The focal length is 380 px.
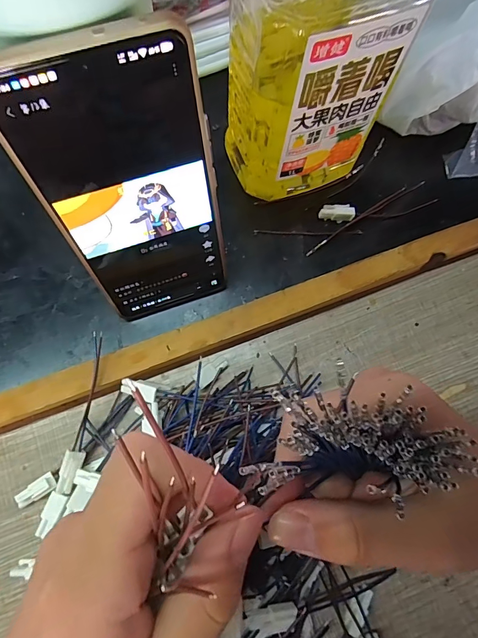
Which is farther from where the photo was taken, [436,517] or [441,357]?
[441,357]

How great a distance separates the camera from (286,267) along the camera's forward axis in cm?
28.8

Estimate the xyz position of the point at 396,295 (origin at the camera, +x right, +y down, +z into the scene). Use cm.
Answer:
(11.6, -1.8, 28.2)

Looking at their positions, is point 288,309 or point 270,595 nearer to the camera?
point 270,595

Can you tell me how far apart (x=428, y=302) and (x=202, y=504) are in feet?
0.75

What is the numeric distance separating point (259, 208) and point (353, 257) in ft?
0.27

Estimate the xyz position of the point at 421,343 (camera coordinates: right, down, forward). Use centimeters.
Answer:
(12.9, 1.7, 27.2)

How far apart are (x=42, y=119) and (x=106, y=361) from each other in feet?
0.56

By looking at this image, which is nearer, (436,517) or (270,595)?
(436,517)

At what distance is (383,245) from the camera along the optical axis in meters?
0.30

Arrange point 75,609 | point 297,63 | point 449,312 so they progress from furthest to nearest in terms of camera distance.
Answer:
point 449,312 → point 297,63 → point 75,609

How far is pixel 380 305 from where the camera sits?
0.28 meters

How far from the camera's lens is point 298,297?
0.26m

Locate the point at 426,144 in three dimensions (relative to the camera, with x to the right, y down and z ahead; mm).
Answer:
(161, -150, 329)

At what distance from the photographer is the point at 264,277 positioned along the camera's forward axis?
285 millimetres

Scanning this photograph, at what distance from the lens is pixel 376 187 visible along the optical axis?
0.31 m

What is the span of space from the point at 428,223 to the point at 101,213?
25.3 centimetres

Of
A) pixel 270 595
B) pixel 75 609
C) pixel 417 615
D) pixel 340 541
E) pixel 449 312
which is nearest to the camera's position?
pixel 75 609

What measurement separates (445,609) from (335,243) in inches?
9.65

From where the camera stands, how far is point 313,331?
27.2cm

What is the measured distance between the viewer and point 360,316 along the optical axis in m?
0.28

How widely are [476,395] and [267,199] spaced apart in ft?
0.68

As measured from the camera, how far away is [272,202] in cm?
30.1
